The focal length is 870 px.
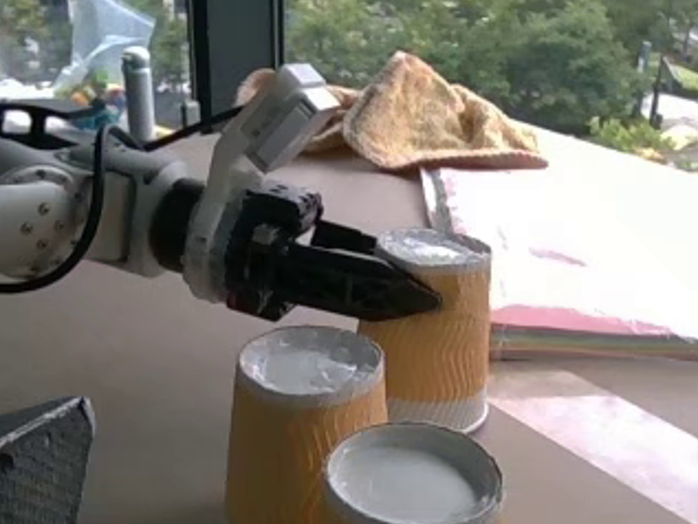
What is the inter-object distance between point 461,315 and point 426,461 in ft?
0.407

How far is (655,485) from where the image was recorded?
370mm

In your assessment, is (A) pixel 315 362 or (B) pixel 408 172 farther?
(B) pixel 408 172

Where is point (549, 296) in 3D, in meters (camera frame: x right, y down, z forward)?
(0.111, 0.020, 0.485)

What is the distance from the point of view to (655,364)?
462 mm

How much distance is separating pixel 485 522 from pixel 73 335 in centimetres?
30.4

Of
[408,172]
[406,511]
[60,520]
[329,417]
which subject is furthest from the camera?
[408,172]

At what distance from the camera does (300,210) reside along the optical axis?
383 millimetres

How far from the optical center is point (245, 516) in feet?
1.021

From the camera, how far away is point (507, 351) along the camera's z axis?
46.4 centimetres

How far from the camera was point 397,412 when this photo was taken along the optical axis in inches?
15.55

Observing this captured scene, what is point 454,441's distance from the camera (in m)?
0.268

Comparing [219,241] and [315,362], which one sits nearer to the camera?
[315,362]

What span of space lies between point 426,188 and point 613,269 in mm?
204

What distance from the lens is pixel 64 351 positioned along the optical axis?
462 millimetres

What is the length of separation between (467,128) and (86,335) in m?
0.445

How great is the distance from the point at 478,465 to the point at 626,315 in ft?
0.780

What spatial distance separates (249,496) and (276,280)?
10.2cm

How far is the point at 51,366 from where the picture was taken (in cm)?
44.7

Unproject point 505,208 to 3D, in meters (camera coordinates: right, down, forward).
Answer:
(0.109, -0.037, 0.616)

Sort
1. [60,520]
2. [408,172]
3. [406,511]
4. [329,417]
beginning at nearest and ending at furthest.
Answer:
[60,520] < [406,511] < [329,417] < [408,172]

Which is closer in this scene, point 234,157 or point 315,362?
point 315,362

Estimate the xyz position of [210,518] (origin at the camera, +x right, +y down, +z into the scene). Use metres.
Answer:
(-0.056, 0.105, 0.347)
